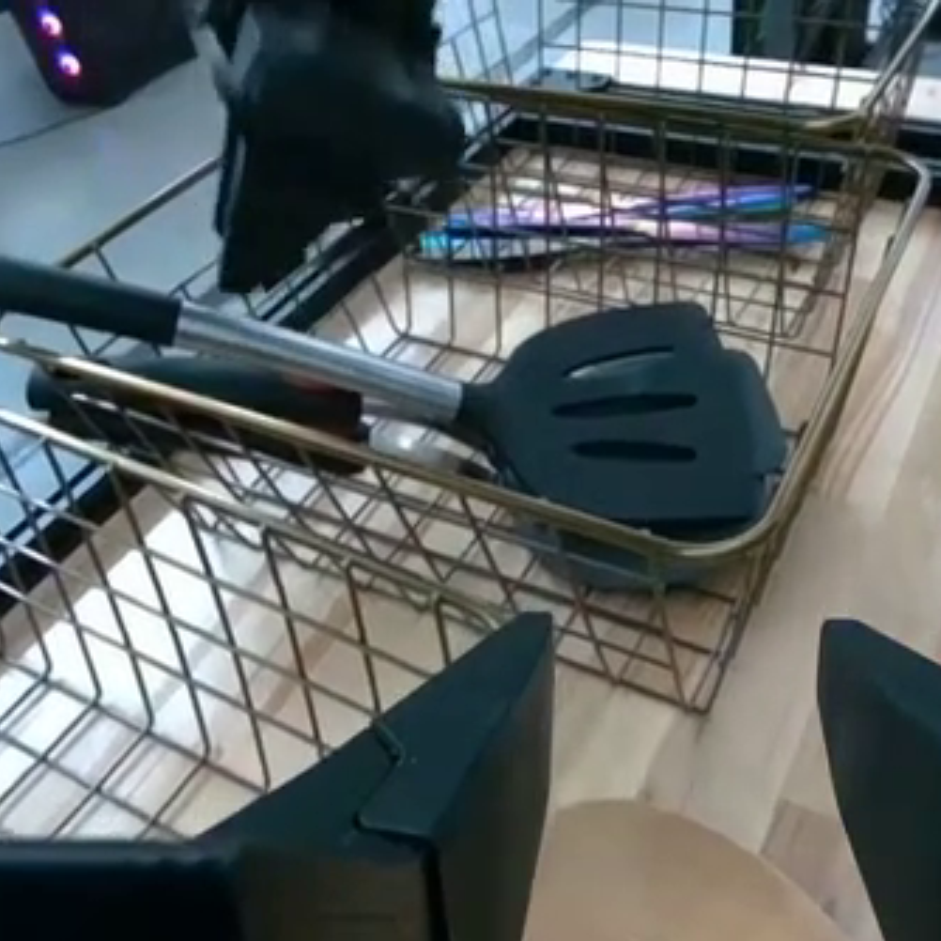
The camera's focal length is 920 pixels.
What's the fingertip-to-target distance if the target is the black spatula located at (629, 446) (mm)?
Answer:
274 millimeters.
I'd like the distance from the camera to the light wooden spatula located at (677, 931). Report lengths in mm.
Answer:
279 millimeters.
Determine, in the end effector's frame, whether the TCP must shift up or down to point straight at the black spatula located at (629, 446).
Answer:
Down.
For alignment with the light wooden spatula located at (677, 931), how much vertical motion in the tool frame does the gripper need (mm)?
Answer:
Down 160 millimeters.
